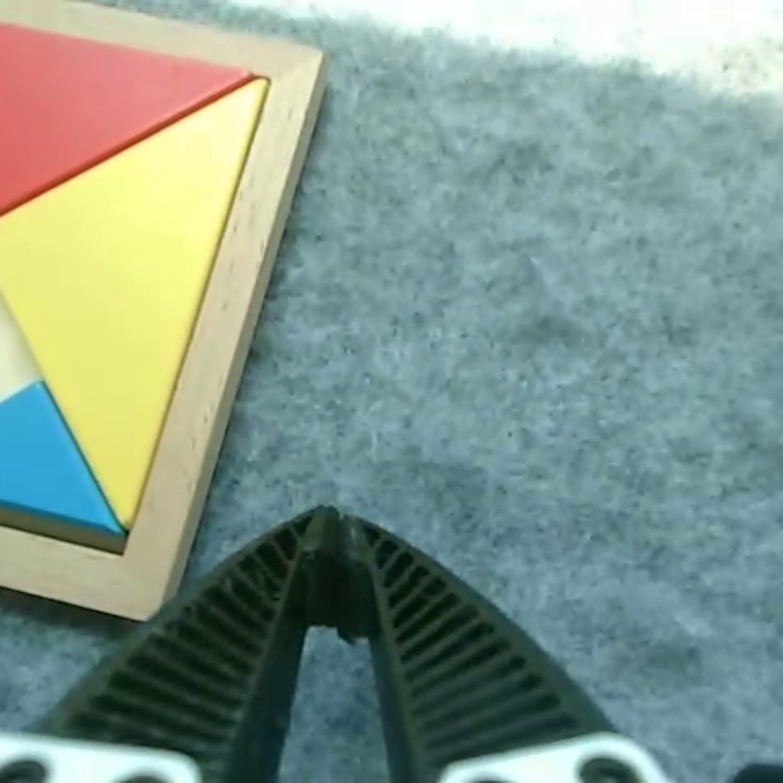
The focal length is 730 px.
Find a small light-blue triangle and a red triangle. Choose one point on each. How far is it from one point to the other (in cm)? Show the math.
Small light-blue triangle: pixel (15, 457), depth ~ 13.3 cm
Red triangle: pixel (12, 110), depth ~ 14.7 cm
Difference in the image plane ~ 6.8 cm
Depth difference = 14.7 - 13.3 = 1.4 cm
Straight-line distance = sqrt(difference in the image plane**2 + depth difference**2) = sqrt(6.8**2 + 1.4**2) = 6.9 cm
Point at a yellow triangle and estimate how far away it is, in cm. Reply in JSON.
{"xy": [98, 265], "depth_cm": 14.1}
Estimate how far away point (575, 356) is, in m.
0.145
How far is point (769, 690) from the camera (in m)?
0.132
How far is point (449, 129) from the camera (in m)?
0.156
